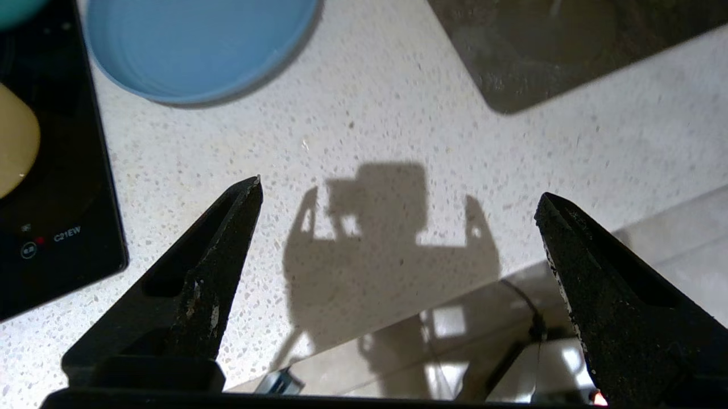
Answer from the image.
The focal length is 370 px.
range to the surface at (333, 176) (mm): 270
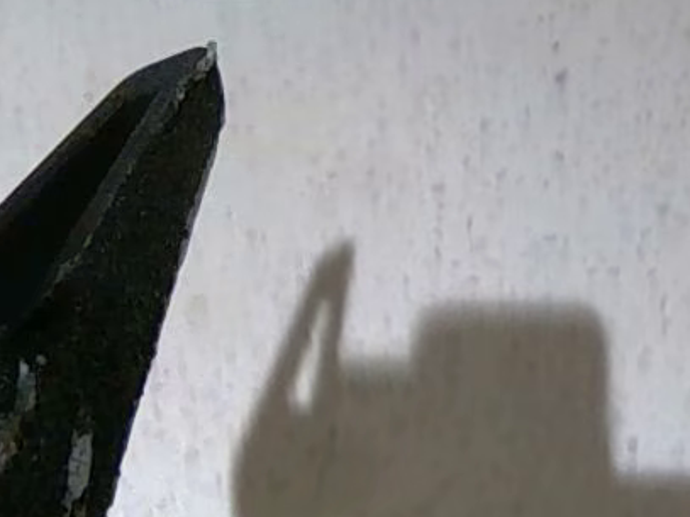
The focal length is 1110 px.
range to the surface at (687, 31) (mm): 316
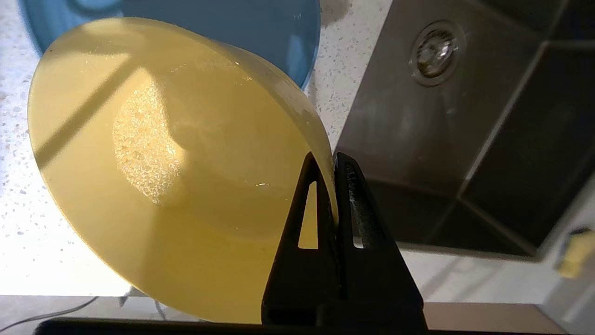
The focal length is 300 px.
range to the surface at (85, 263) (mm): 291
